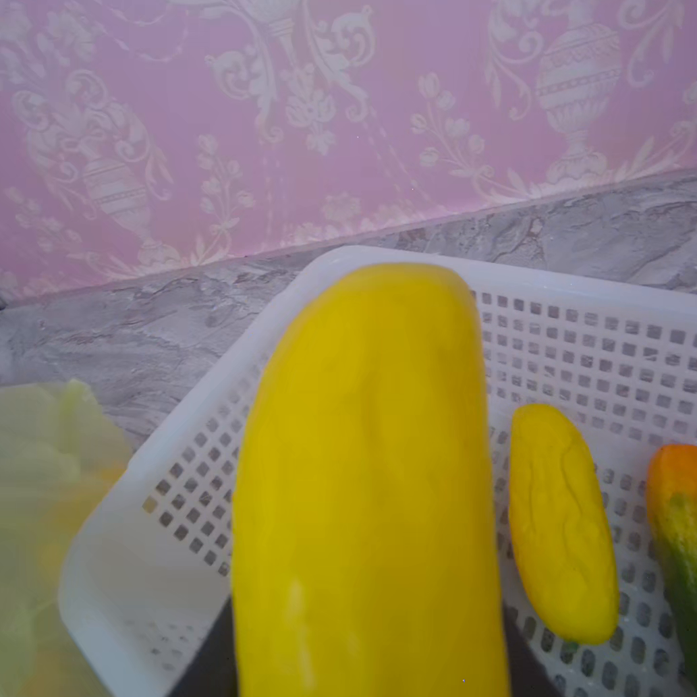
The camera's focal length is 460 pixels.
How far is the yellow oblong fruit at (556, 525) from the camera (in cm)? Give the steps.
Real size ≈ 4.6 cm
Endpoints: (511, 532), (605, 518)
Size in the image = √((605 − 511)² + (532 − 518)²) = 95 px
Depth = focal length × real size ÷ size in the image = 460 × 4.6 ÷ 95 = 22.3 cm
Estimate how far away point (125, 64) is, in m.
0.488
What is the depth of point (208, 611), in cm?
26.4
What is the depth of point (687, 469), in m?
0.232
